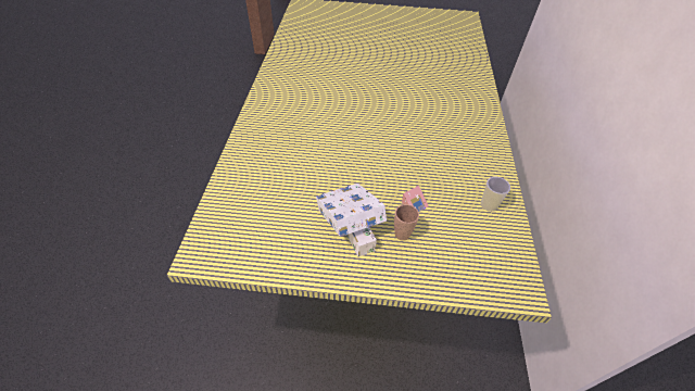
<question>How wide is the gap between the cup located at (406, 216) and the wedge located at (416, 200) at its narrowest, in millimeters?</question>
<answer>48 millimeters</answer>
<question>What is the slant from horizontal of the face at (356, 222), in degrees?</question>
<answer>63°</answer>
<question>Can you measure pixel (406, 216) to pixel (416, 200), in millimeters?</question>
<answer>82 millimeters</answer>
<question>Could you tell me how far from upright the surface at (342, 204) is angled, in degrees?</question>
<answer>63°</answer>
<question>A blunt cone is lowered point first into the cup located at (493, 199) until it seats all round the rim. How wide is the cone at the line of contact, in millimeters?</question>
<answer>49 millimeters</answer>
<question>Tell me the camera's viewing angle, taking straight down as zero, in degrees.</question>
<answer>40°</answer>
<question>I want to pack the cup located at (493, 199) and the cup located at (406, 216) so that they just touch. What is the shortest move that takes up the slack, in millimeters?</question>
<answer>190 millimeters</answer>
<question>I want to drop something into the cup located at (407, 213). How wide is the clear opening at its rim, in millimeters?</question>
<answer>47 millimeters</answer>
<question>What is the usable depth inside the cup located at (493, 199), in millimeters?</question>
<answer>68 millimeters</answer>
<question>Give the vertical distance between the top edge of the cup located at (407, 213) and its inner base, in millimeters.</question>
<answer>78 millimeters</answer>
